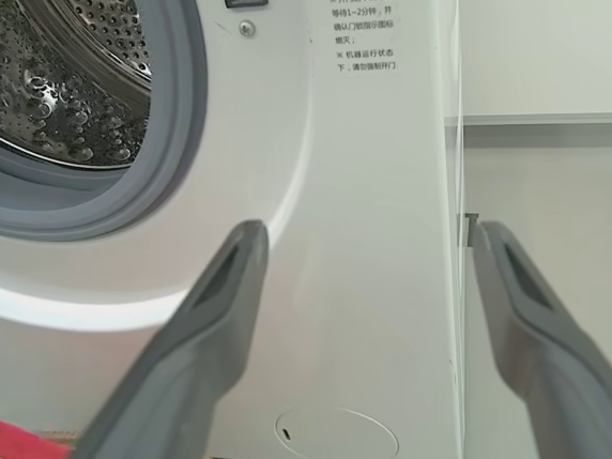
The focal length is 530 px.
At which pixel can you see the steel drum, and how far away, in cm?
[19,50], 60.3 cm

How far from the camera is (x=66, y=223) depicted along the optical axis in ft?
1.24

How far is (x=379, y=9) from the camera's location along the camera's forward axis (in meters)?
0.22

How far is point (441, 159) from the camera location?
0.26 metres

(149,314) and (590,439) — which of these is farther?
(149,314)

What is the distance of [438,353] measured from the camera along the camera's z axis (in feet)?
1.17

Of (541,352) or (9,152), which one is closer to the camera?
(541,352)

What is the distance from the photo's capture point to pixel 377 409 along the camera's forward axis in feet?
1.36

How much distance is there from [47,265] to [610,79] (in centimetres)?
81.1

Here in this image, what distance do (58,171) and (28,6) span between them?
1.025ft

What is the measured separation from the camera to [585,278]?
0.65 m

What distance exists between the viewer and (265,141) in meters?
0.30

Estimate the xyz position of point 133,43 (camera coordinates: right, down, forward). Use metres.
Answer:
(-0.214, -0.232, 0.653)

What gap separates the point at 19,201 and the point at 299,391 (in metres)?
0.25

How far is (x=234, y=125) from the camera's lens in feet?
0.97

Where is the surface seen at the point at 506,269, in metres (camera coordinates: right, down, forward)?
(0.034, 0.007, 0.086)

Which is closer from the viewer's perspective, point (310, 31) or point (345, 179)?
point (310, 31)

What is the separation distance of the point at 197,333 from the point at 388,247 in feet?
0.77
